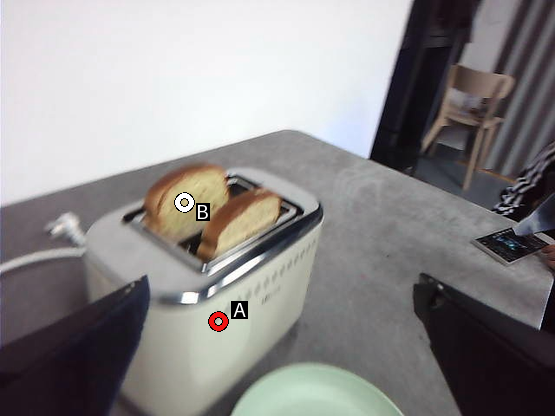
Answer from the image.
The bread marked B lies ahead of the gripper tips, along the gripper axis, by 26.7 cm.
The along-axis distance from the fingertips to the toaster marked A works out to 17.9 cm.
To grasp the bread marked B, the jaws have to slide left.
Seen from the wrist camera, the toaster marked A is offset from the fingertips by 5.9 cm to the left.
